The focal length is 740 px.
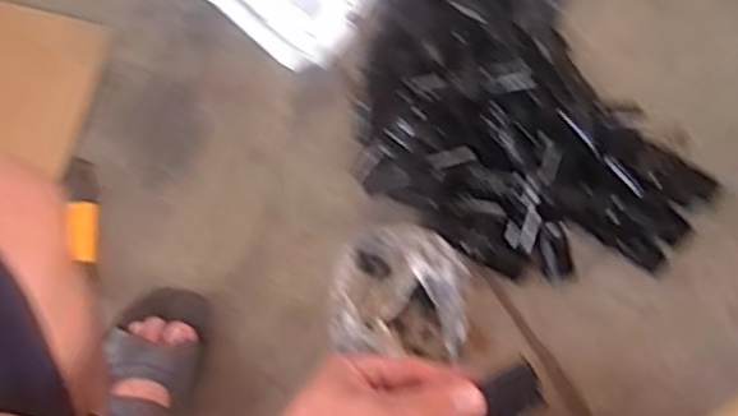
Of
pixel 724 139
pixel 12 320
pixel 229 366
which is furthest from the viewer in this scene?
pixel 724 139

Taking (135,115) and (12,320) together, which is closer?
(12,320)

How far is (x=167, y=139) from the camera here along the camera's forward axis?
2.860 feet

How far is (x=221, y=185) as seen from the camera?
86.1 centimetres

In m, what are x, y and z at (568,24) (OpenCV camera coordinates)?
(0.247, -0.226, 0.911)

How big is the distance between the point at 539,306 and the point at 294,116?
0.360m

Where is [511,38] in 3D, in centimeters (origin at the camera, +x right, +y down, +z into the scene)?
(16.7, -19.8, 86.5)

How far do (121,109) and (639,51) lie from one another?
2.075ft

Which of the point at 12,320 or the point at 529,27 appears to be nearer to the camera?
the point at 12,320

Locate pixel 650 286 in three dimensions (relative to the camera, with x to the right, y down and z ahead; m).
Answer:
(0.326, 0.091, 0.855)

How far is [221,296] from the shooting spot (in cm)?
82.8

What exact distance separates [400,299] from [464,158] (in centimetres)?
17.4

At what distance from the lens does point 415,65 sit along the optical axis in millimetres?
863

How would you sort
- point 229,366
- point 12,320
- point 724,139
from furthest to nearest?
point 724,139 → point 229,366 → point 12,320

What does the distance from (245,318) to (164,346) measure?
0.092 m

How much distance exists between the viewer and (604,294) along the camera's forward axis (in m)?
0.853

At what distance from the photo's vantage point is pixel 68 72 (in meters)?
0.873

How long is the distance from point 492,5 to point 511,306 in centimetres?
35.5

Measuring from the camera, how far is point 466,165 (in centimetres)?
82.5

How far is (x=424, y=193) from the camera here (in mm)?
824

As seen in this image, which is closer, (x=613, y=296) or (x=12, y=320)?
(x=12, y=320)

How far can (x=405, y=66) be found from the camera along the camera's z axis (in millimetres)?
864

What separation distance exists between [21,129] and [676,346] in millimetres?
797
